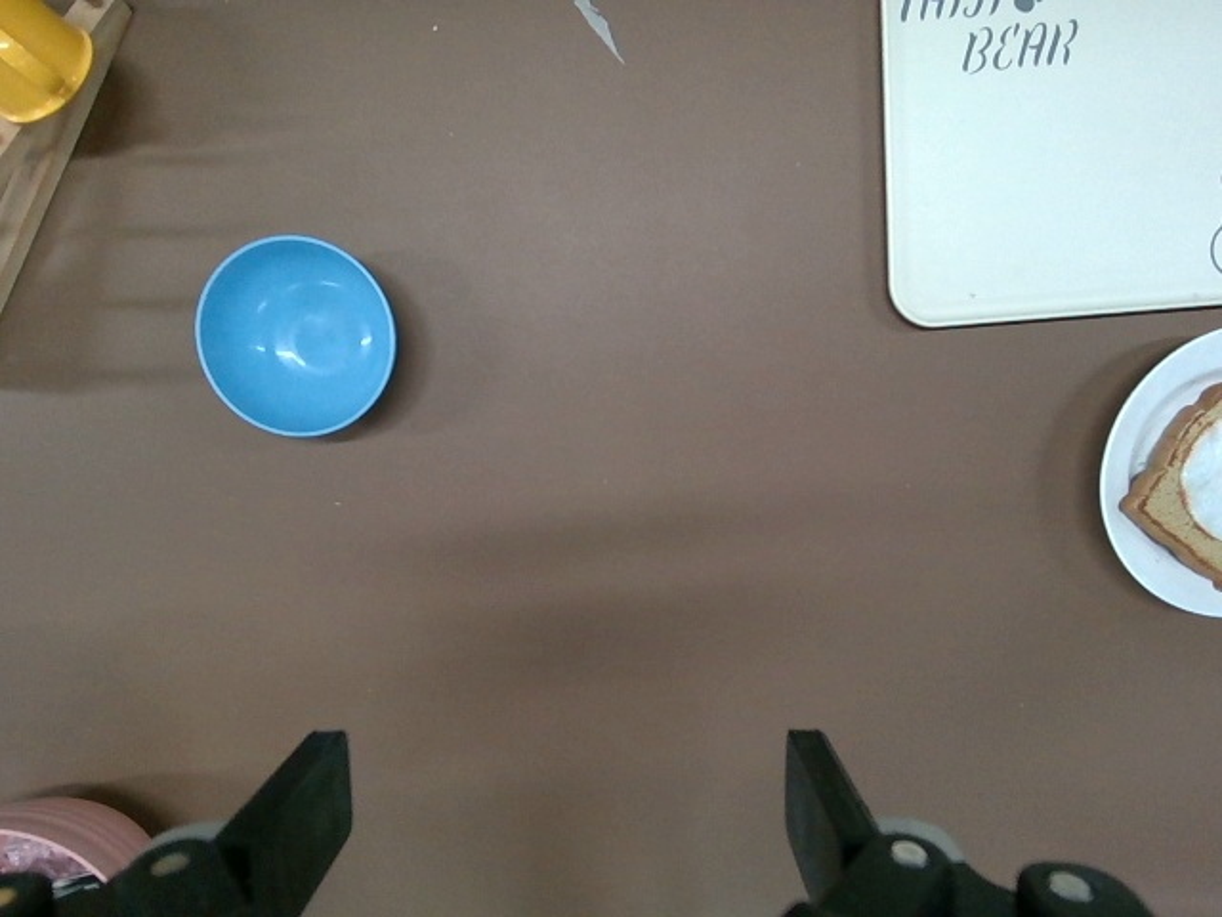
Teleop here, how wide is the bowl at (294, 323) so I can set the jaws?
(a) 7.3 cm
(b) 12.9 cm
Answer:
(b)
